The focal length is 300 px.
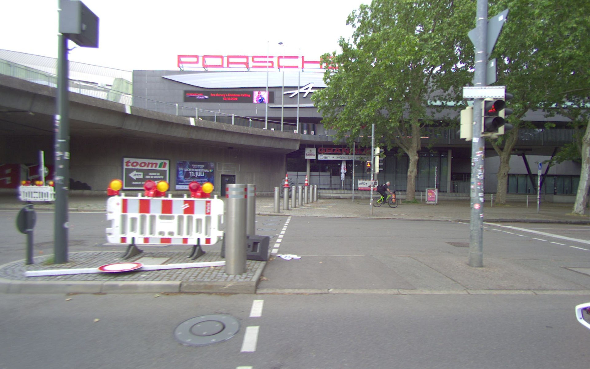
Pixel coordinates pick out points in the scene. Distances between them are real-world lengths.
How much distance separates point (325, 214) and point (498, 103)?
34.8 ft

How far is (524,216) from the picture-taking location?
15.5m

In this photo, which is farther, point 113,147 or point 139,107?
point 113,147

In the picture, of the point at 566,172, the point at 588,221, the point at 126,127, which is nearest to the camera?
the point at 588,221

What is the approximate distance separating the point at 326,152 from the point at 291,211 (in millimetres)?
17090

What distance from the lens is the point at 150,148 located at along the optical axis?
27.1 meters

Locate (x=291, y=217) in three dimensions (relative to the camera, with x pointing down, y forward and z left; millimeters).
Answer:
(1282, 13282, 264)

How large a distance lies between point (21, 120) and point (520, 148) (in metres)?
44.6

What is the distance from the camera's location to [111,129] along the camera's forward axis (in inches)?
940

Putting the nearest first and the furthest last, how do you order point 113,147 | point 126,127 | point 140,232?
point 140,232, point 126,127, point 113,147

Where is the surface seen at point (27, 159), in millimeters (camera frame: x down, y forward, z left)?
(-2225, 25687, 22888)

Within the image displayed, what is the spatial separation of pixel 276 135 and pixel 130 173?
43.2 ft

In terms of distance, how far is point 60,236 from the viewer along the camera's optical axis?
4.78 meters

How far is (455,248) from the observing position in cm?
699

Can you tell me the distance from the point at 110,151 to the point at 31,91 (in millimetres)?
8914

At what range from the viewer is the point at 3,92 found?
1624 centimetres

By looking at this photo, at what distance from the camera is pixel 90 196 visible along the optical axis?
2186cm

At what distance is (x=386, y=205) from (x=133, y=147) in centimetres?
2156

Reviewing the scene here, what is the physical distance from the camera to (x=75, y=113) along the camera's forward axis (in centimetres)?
1940

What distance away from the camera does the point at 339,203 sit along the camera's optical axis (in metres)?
21.0

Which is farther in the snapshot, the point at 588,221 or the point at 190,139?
the point at 190,139

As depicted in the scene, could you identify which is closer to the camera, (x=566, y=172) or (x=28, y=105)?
(x=28, y=105)

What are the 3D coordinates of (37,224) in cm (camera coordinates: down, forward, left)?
(107, 878, 754)
